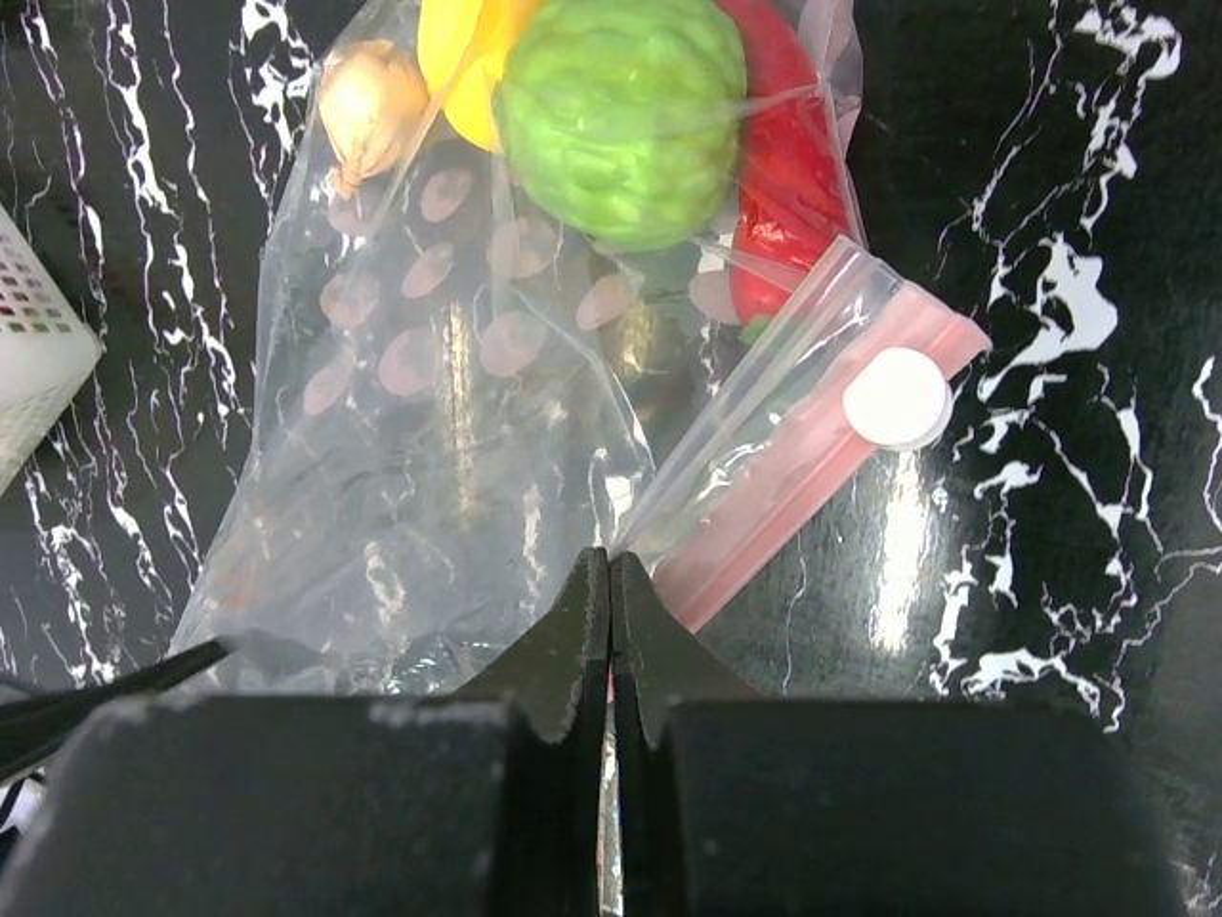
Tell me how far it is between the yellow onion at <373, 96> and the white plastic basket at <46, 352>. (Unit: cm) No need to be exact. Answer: 27
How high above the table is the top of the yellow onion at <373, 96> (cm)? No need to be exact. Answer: 4
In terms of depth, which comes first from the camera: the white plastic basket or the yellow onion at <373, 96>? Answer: yellow onion
